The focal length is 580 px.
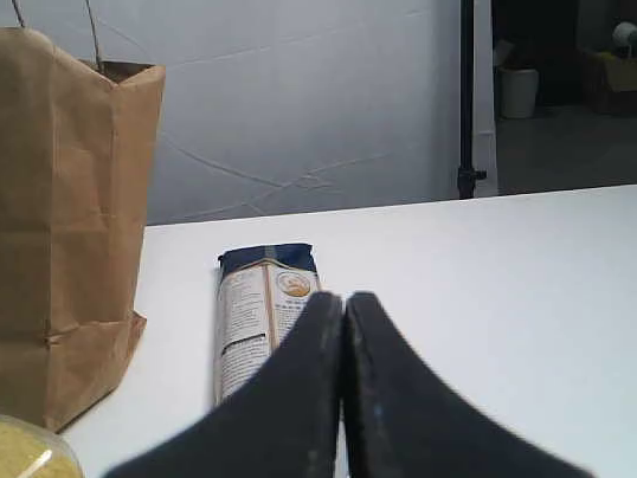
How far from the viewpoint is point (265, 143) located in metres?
1.00

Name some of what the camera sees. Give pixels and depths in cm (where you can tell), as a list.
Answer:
- bag [39, 213]: 38.4 cm
- bottle [11, 466]

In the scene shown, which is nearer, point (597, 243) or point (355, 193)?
point (597, 243)

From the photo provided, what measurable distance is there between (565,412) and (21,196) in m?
0.39

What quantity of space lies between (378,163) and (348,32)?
235 mm

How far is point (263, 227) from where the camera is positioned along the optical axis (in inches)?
28.90

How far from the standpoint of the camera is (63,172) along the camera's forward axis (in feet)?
1.27

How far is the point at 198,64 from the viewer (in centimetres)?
94.0

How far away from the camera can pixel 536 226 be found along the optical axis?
0.67 metres

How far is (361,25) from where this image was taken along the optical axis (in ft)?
3.07

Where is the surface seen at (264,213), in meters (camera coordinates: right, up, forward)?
(-0.097, 0.046, 1.056)

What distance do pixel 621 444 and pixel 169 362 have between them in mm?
344

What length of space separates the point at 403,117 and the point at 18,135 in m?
0.74

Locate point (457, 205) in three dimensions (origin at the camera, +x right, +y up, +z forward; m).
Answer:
(0.179, 0.044, 0.747)

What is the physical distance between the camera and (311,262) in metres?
0.62

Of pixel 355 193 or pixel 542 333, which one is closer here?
pixel 542 333

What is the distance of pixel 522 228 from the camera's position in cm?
67.0

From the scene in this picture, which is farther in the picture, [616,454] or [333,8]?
[333,8]
